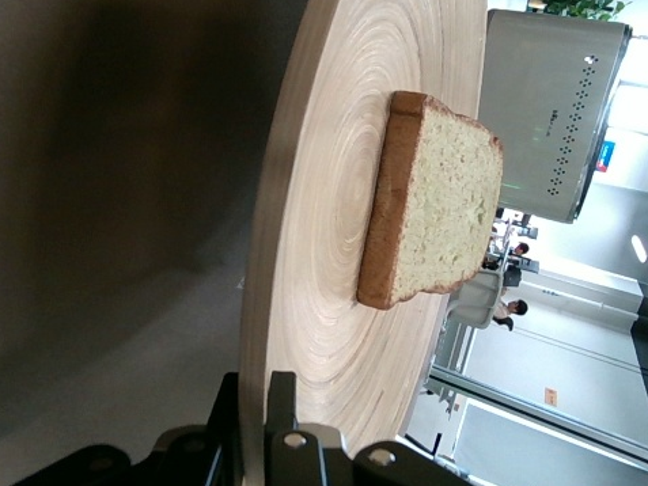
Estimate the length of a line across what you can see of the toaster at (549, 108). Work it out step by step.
Actual size ≈ 24.4 cm
Edge pixels: (537, 215), (560, 16)
Apparent size = √((560 − 537)² + (215 − 16)²) = 200 px
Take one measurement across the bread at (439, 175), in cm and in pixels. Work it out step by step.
Actual size ≈ 9.1 cm
Edge pixels: (418, 292), (451, 112)
Apparent size = √((451 − 418)² + (292 − 112)²) = 183 px
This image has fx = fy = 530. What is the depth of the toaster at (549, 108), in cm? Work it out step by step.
Depth = focal length × actual size ÷ apparent size = 530 × 24.4 ÷ 200 = 64.7 cm
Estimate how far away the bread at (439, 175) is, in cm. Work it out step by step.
Depth = focal length × actual size ÷ apparent size = 530 × 9.1 ÷ 183 = 26.4 cm
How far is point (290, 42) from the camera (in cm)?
24.5
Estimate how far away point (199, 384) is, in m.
0.25
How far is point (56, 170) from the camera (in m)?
0.14
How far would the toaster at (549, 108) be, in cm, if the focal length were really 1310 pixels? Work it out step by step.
Depth = focal length × actual size ÷ apparent size = 1310 × 24.4 ÷ 200 = 159.8 cm
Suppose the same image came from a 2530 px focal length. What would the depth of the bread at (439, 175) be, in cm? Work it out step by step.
Depth = focal length × actual size ÷ apparent size = 2530 × 9.1 ÷ 183 = 125.8 cm
